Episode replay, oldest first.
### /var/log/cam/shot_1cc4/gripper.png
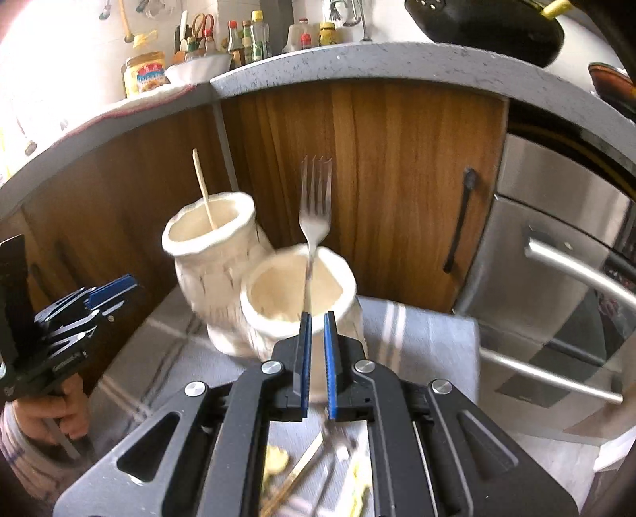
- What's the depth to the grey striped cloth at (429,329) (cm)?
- 25.7 cm
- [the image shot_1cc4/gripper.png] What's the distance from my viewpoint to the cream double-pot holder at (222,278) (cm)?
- 17.5 cm
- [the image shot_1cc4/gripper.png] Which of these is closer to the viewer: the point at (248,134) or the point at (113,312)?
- the point at (113,312)
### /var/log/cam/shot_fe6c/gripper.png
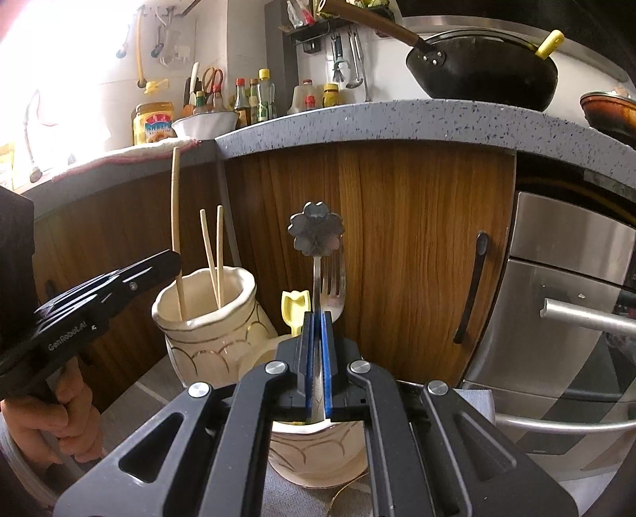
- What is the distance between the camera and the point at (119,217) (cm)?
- 29.1 cm
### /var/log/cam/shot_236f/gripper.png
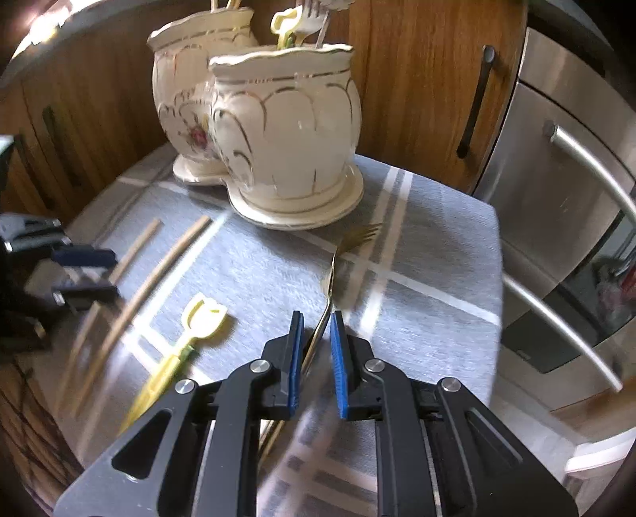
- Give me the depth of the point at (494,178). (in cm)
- 24.0 cm
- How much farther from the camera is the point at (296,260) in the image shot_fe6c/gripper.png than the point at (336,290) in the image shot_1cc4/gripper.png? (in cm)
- 23.0 cm
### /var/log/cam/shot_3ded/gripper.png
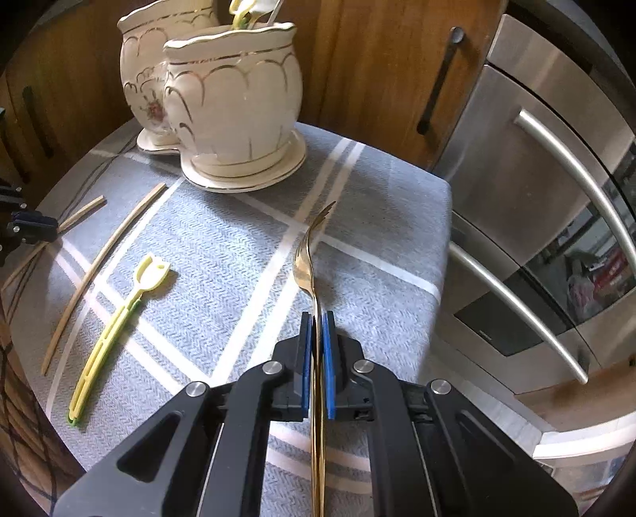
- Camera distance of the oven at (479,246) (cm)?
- 31.8 cm
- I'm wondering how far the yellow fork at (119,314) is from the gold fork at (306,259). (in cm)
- 12.7 cm
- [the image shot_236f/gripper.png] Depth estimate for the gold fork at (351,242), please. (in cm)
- 16.8 cm
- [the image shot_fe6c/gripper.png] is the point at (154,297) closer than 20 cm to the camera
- nope
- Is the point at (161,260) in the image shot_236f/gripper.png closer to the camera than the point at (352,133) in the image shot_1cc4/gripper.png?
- yep
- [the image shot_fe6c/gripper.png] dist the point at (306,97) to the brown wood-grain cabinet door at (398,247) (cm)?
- 73.9 cm
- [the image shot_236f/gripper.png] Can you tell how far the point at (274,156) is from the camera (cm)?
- 11.4 cm
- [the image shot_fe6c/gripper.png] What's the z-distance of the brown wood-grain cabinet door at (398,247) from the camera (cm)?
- 29.9 cm
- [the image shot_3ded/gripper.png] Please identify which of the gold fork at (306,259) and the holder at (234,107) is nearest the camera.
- the holder
